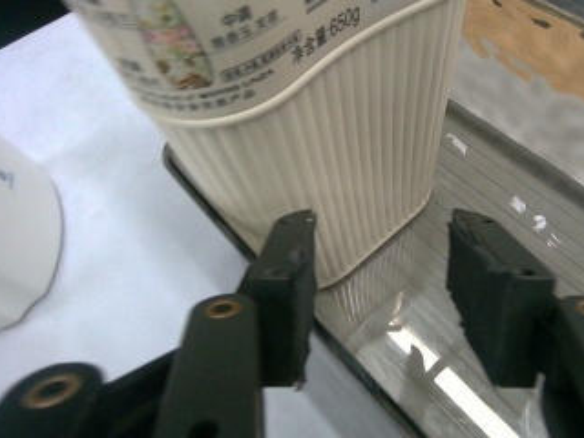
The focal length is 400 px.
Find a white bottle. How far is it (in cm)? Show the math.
Position in the image: (11, 208)
Endpoints: (11, 146), (11, 323)
Size in pixels = 323 - 146 = 177 px
Real size ≈ 8.8 cm
Depth = focal length × real size / size in pixels = 400 × 8.8 / 177 = 19.9 cm
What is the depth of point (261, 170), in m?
0.103
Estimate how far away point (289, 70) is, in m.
0.084
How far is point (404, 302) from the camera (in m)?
0.181
